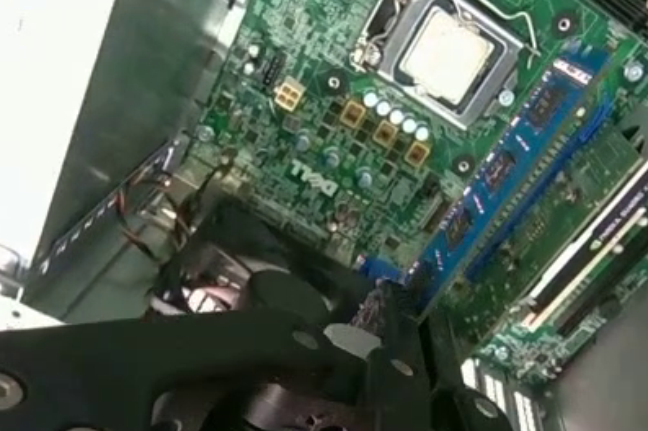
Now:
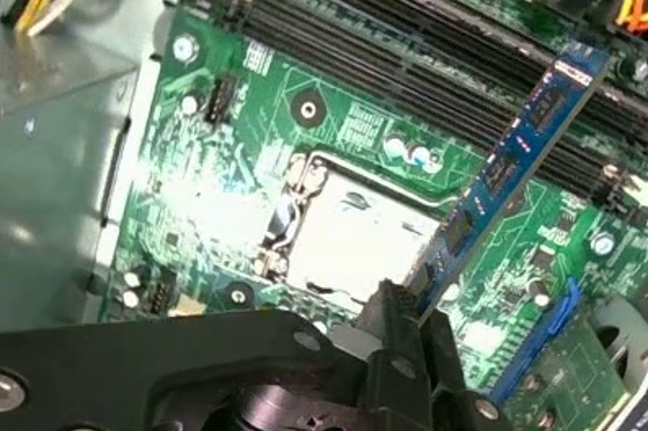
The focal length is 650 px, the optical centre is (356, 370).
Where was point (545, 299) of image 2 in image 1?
[581, 111]
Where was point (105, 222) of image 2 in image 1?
[232, 4]
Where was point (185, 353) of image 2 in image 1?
on the gripper
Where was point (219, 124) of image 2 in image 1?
out of view
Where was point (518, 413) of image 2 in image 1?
[545, 205]
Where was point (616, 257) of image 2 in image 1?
[642, 85]
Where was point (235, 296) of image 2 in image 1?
[332, 82]
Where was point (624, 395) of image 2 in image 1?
[639, 160]
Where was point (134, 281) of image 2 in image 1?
[255, 52]
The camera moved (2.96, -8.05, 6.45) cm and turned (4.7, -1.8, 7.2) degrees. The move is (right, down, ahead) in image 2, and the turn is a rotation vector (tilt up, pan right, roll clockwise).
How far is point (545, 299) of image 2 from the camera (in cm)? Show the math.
In image 1: (581, 111)
Lens distortion: small
With the camera's turn undone = (581, 111) rotated by (-4.7, 1.8, -7.2) degrees = (566, 142)
Disparity in y = 142 − 299 = -157 px
Pixels from centre = 142 − 370 = -228 px
Depth = (focal length × move down − pixels from centre × move ahead) ÷ disparity = (650 × (-8.05) − (-228) × 6.45) ÷ (-157) = (-5232.5 − (-1470.6)) ÷ (-157) = -3761.9 ÷ (-157) = 24.0 cm
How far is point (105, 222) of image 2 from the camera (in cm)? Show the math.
In image 1: (232, 4)
Lens distortion: small
With the camera's turn undone = (232, 4) rotated by (-4.7, 1.8, -7.2) degrees = (218, 89)
Disparity in y = 89 − 222 = -133 px
Pixels from centre = 89 − 370 = -281 px
Depth = (focal length × move down − pixels from centre × move ahead) ÷ disparity = (650 × (-8.05) − (-281) × 6.45) ÷ (-133) = (-5232.5 − (-1812.45)) ÷ (-133) = -3420.05 ÷ (-133) = 25.7 cm
